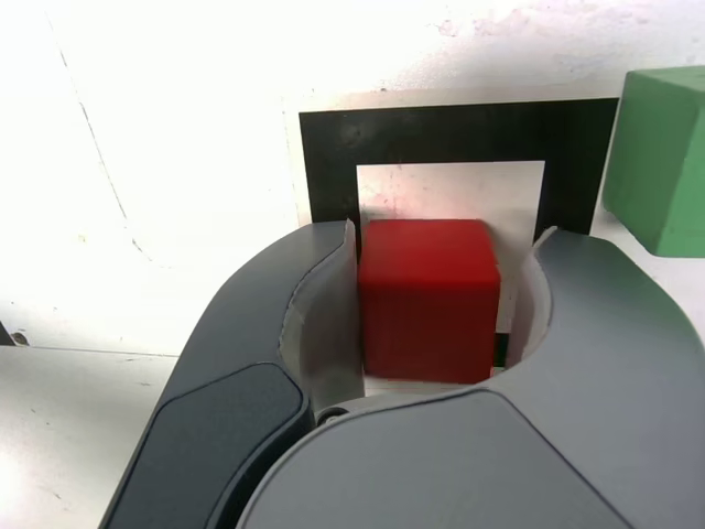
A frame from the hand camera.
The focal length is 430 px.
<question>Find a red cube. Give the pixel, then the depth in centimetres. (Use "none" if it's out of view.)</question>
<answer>(429,292), 11.7 cm</answer>
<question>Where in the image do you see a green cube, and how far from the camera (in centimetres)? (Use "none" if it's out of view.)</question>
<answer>(661,155), 10.4 cm</answer>
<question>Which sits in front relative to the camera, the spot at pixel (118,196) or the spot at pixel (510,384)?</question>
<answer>the spot at pixel (510,384)</answer>
